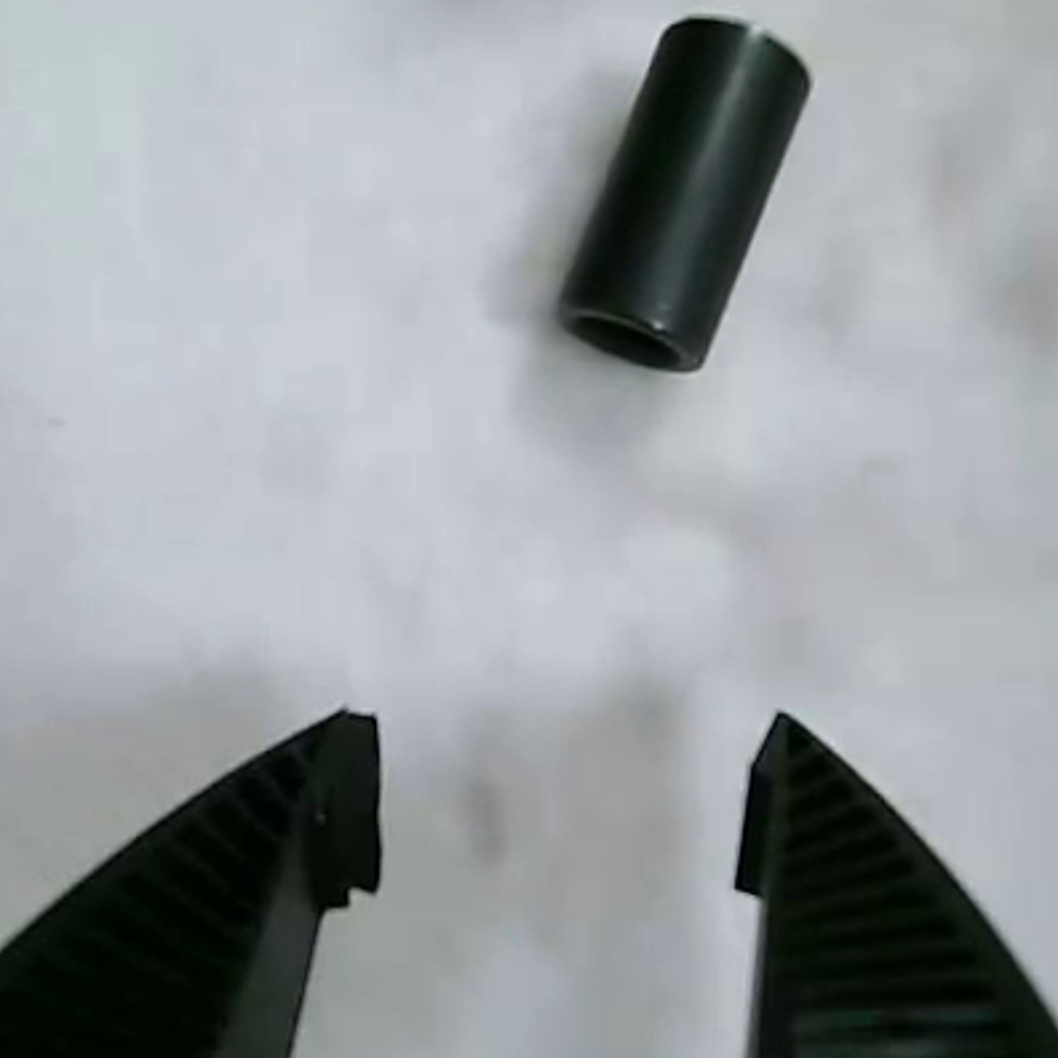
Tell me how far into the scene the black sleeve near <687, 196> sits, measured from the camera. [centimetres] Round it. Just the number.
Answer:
13
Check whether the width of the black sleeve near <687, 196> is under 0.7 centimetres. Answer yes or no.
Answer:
No
